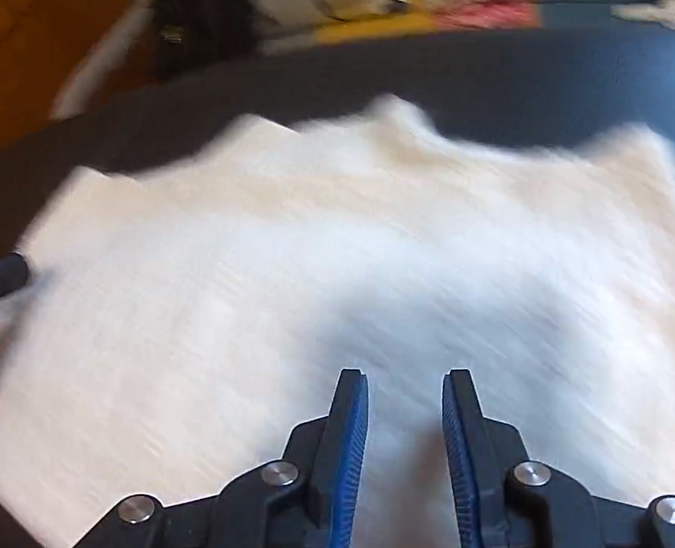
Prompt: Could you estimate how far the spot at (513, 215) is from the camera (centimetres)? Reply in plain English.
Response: The distance from the camera to the spot at (513, 215) is 17.6 cm.

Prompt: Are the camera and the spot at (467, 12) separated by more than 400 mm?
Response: yes

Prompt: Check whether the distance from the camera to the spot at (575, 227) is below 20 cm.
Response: yes

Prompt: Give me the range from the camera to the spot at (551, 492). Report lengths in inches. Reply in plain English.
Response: Seen from the camera, the spot at (551, 492) lies at a depth of 2.6 in.

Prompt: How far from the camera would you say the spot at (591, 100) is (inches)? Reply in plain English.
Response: The range from the camera to the spot at (591, 100) is 8.0 in.

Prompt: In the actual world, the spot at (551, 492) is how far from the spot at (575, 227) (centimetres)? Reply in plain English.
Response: Between the spot at (551, 492) and the spot at (575, 227), the distance is 12.4 cm.

